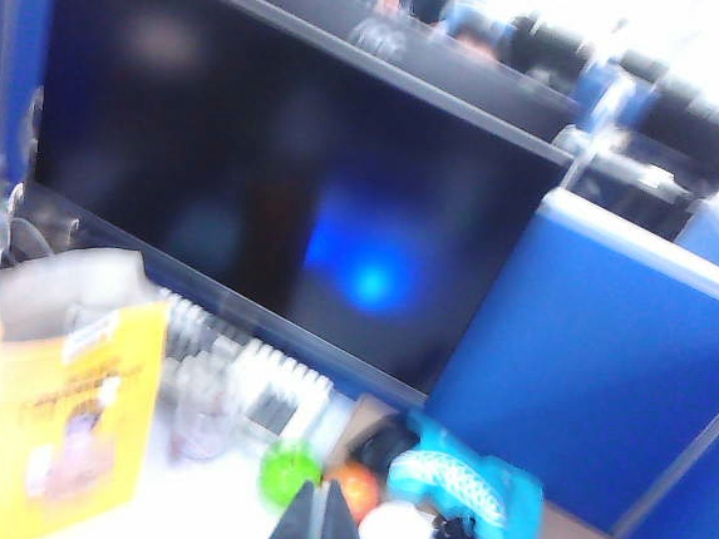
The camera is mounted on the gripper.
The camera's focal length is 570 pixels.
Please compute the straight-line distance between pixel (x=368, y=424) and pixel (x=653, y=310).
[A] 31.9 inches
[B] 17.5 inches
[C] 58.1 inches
B
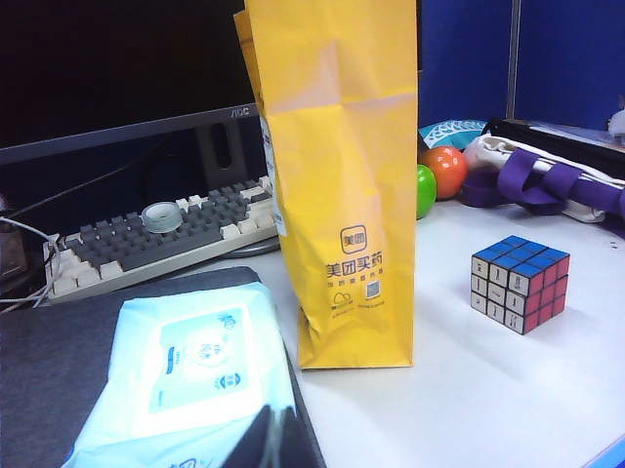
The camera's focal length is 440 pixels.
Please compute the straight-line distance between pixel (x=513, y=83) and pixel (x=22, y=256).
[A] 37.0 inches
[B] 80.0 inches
A
